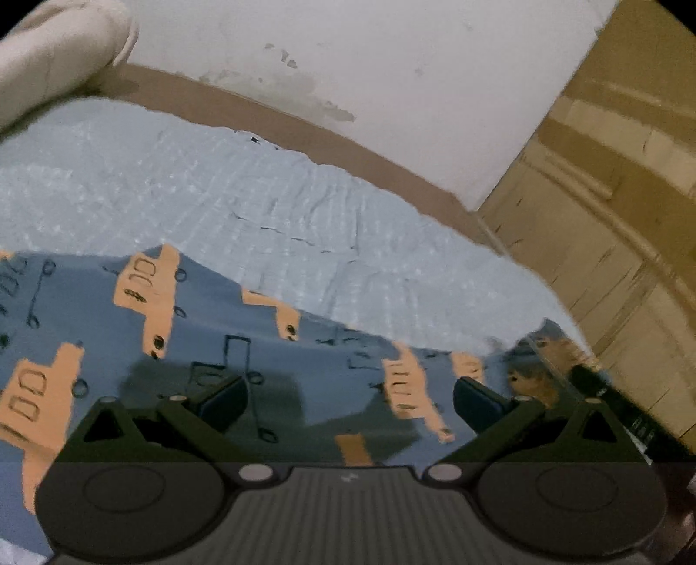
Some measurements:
The estimated depth of the light blue bedspread @ x=261, y=195 from the camera is 37 cm.
Of pixel x=550, y=244 and pixel x=419, y=426, the one in front from the camera's view is pixel x=419, y=426.
Taking depth into account, the light blue bedspread @ x=261, y=195 and the pants @ x=203, y=330 are 24 cm apart.
The camera sees the pants @ x=203, y=330 at a depth of 19 cm.
The camera sees pixel x=606, y=340 at a depth of 67 cm.
In this photo, of pixel x=238, y=294 and pixel x=583, y=304, the more distant one is pixel x=583, y=304.
From pixel x=583, y=304 to pixel x=335, y=175 it is 80 cm.
